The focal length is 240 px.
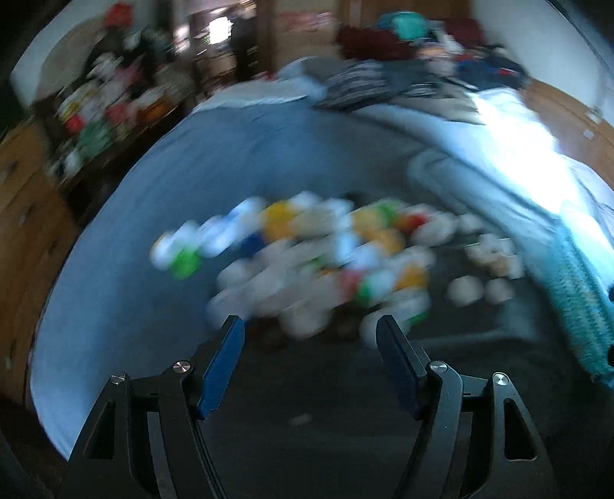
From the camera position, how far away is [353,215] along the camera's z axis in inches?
9.23

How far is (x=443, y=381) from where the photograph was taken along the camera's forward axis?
6.3 cm

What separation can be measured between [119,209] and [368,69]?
2.541 ft

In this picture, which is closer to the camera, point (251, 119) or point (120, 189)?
point (120, 189)

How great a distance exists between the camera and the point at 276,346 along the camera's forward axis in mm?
173

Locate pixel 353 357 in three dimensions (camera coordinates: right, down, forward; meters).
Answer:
(0.035, 0.074, 0.169)

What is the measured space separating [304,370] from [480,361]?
0.161m

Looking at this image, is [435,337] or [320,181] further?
[320,181]

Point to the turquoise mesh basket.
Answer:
(576, 299)

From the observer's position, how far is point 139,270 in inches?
8.54

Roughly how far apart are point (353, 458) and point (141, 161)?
0.597 meters

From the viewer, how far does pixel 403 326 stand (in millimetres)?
185

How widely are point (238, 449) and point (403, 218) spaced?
281 millimetres

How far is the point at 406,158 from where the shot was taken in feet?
1.426

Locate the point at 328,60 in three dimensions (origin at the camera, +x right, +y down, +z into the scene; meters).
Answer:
(0.079, -0.772, 0.665)

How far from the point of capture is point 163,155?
40.0cm

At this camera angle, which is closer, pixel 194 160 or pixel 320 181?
pixel 320 181

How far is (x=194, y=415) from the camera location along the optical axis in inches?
2.09
